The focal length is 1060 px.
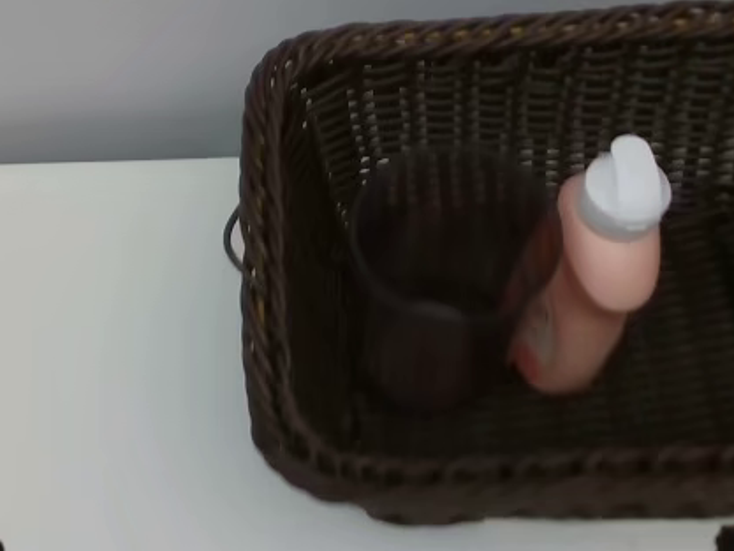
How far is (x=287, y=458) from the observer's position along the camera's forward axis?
0.31 m

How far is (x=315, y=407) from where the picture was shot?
35.7cm

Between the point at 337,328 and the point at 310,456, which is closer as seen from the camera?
the point at 310,456

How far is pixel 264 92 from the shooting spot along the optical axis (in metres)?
0.40

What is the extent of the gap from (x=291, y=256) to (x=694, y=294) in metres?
0.19

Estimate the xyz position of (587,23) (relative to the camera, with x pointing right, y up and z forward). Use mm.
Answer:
(83, 95, 412)

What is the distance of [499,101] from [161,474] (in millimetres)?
199

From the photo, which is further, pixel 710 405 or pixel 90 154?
pixel 90 154

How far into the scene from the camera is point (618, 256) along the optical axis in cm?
35.2

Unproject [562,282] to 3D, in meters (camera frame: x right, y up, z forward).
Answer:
(0.068, -0.003, 0.374)

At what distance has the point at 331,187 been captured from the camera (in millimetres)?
442

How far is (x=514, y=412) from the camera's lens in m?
0.42

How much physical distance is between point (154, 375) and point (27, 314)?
0.205ft

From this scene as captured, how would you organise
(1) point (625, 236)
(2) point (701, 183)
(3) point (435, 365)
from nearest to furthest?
(1) point (625, 236), (3) point (435, 365), (2) point (701, 183)

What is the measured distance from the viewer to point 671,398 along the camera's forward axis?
1.404 ft

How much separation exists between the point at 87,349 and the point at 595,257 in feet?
0.69

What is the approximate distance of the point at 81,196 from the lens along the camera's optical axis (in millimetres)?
476

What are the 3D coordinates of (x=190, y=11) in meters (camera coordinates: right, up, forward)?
(-0.074, 0.110, 0.448)

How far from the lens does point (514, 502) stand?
1.015 feet

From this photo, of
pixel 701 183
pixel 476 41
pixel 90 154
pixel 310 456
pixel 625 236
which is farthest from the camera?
pixel 90 154

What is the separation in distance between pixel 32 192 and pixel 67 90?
49 millimetres

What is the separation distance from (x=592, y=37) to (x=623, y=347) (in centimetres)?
12.5

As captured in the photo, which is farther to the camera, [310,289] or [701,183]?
[701,183]
